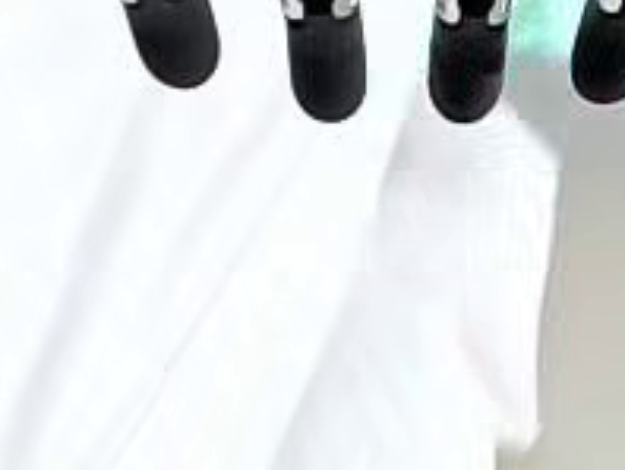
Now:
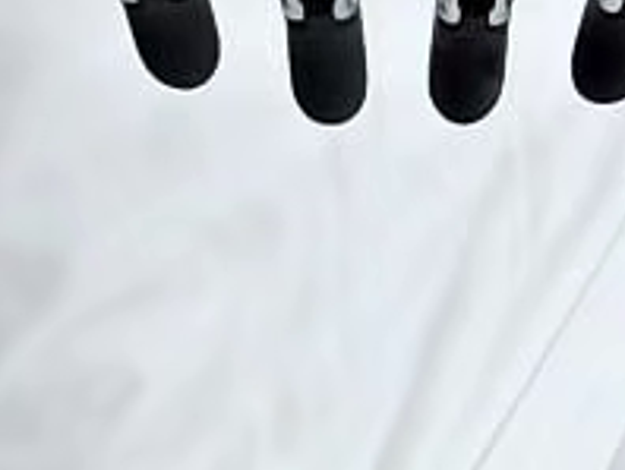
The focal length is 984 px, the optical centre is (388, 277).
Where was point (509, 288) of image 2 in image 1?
[183, 184]
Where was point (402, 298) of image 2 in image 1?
[39, 195]
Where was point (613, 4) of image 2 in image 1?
on the gripper
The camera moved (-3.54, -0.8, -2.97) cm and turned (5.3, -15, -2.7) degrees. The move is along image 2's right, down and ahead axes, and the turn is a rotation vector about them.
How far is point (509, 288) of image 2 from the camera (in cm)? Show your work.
Match in image 1: (183, 184)
Lens distortion: small
Without the rotation = (183, 184) rotated by (-5.3, 15, 2.7) degrees = (446, 273)
Parallax in x = 446 - 509 = -63 px
Pixels from centre = 446 - 388 = 58 px
Depth = (focal length * move right - pixels from centre * move ahead) / parallax = (984 * (-3.54) - 58 * (-2.97)) / (-63) = (-3483.36 - (-172.26)) / (-63) = -3311.1 / (-63) = 52.6 cm
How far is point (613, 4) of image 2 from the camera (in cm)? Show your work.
Match in image 1: it moves with the camera, so can't triangulate
Depth by eye ~ 15.7 cm
